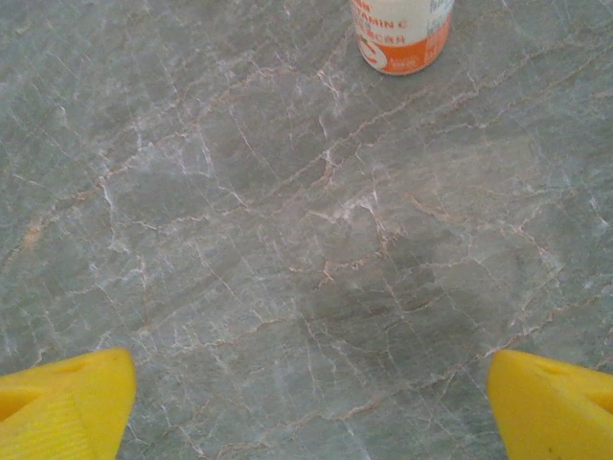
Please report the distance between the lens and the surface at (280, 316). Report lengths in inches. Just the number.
7.6
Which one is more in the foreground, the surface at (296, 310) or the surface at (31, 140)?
surface at (296, 310)
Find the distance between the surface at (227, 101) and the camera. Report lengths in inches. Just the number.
8.3
